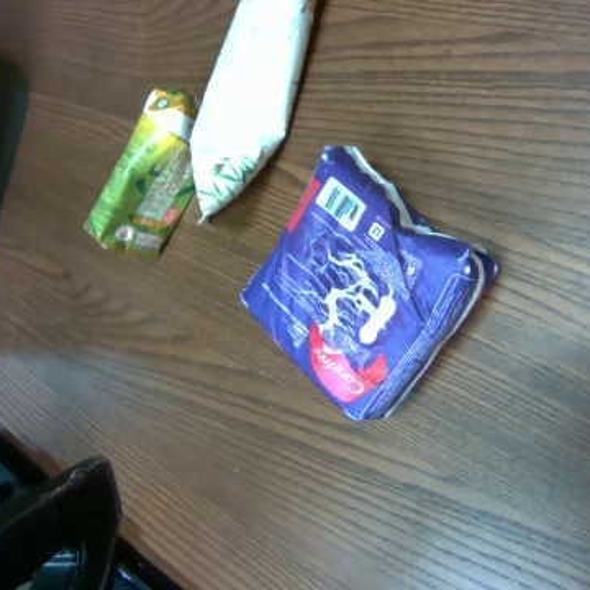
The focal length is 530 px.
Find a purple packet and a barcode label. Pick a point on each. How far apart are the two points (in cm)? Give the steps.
Purple packet: at (367, 285), depth: about 30.9 cm
Barcode label: at (335, 199), depth: about 32.2 cm
Gap across the image: about 5.6 cm
Depth gap = 32.2 - 30.9 = 1.3 cm
Distance = sqrt(gap across the image^2 + depth gap^2) = sqrt(5.6^2 + 1.3^2) = 5.7 cm
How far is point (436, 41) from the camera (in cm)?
36.1
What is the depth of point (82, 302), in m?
0.522
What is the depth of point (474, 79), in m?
0.347
